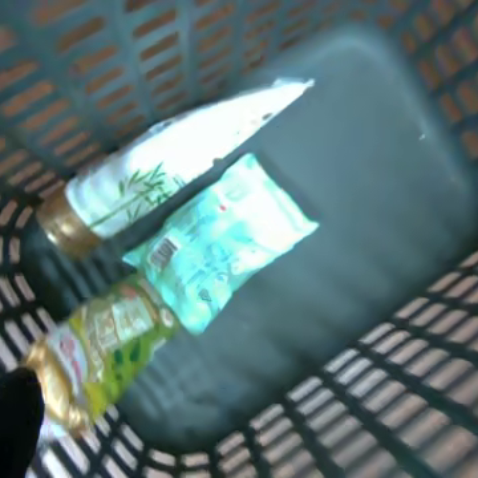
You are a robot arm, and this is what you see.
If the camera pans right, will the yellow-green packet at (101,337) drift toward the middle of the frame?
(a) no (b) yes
(a) no

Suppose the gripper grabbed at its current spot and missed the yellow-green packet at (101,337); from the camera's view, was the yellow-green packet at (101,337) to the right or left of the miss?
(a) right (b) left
(b) left

